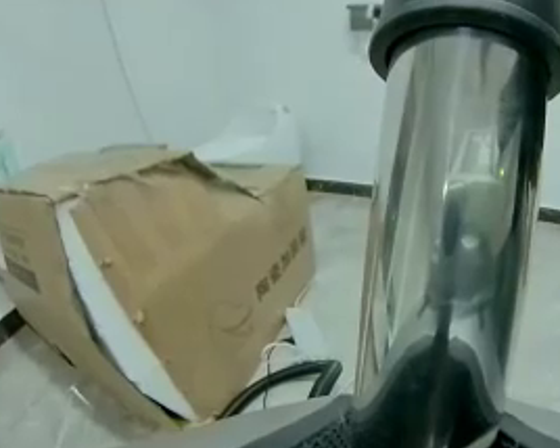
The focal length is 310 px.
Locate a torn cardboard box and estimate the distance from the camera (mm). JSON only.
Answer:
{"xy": [153, 256], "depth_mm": 642}

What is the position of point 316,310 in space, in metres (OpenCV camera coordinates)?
(0.120, 0.313, 1.130)

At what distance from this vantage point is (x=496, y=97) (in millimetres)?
61

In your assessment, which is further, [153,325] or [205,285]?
[205,285]

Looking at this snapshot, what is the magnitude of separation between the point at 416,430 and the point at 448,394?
0.042 feet

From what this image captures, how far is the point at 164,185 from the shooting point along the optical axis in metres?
0.683

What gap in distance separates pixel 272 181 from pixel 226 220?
0.270m

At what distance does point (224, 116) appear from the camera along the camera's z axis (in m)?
2.098

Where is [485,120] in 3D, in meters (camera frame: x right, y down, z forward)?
(0.046, -0.026, 0.062)

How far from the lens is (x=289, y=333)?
3.418 ft

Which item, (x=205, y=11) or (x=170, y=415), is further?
(x=205, y=11)

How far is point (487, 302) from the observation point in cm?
5.9

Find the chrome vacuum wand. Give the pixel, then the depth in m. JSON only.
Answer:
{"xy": [448, 233], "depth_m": 0.063}

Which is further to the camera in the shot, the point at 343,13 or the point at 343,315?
the point at 343,13

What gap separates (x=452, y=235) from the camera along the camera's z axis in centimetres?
6.3

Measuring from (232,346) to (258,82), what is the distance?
1.575m

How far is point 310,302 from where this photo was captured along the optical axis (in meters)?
1.178

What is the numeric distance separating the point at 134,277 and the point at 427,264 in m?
0.624

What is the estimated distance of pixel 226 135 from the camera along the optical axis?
185.1 centimetres
